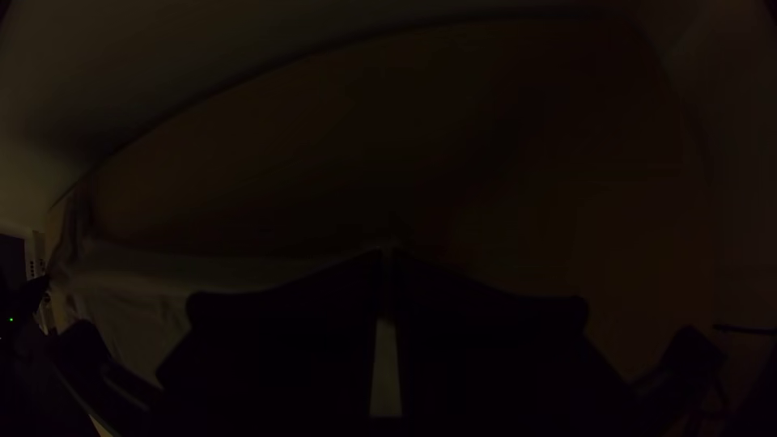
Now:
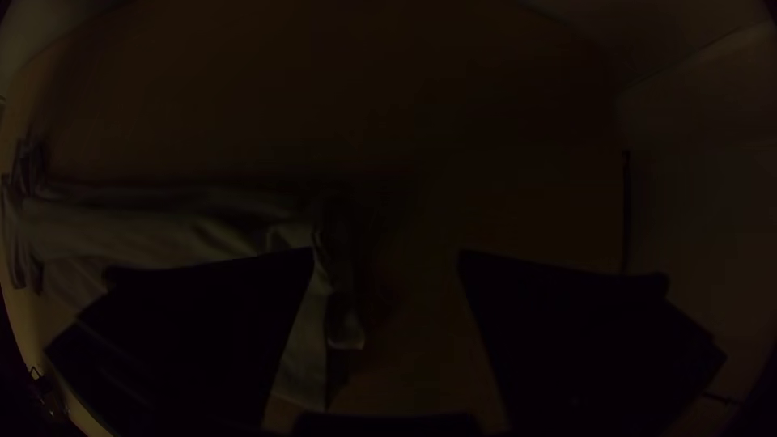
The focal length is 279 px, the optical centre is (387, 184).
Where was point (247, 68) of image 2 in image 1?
[268, 221]
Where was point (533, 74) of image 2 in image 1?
[599, 107]
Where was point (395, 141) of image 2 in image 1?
[470, 269]
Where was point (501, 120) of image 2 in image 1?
[582, 189]
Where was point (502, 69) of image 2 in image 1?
[565, 118]
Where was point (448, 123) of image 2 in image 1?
[526, 222]
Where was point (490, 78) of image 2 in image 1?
[557, 138]
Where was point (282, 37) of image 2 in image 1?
[293, 171]
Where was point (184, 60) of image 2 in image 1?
[197, 218]
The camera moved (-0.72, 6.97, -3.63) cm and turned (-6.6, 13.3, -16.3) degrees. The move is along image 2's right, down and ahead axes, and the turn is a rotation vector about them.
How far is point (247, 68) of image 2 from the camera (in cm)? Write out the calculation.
Same point in image 1: (268, 221)
Lens distortion: too large to triangulate
Depth by eye ≈ 18.7 cm
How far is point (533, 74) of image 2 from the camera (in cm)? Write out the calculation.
Same point in image 1: (599, 107)
Lens distortion: too large to triangulate
Depth by eye ≈ 22.7 cm
